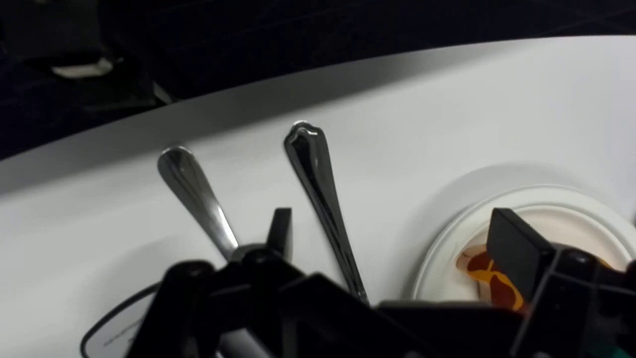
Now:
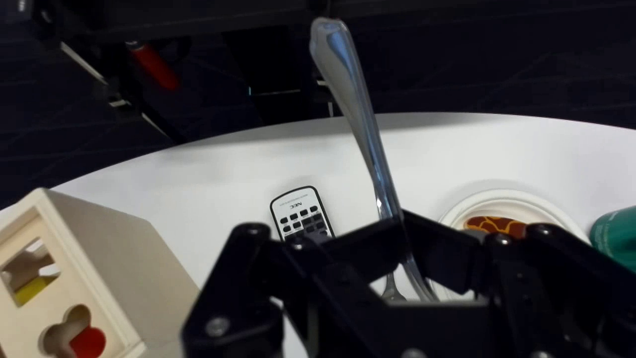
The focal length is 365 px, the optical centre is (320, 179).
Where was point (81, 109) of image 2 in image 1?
out of view
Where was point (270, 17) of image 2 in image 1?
out of view
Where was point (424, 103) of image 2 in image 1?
out of view
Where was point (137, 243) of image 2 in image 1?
out of view
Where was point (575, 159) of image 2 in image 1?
[621, 102]
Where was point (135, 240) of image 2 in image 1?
out of view
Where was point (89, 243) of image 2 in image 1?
out of view
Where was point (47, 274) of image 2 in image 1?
out of view
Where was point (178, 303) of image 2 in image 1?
out of view
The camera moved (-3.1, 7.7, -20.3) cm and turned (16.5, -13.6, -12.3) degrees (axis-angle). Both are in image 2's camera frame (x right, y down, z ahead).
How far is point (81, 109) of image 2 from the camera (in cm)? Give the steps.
In image 1: out of view, so can't triangulate
Depth ≈ 130.9 cm
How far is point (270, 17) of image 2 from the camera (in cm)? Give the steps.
In image 1: out of view, so can't triangulate
Depth ≈ 28.1 cm
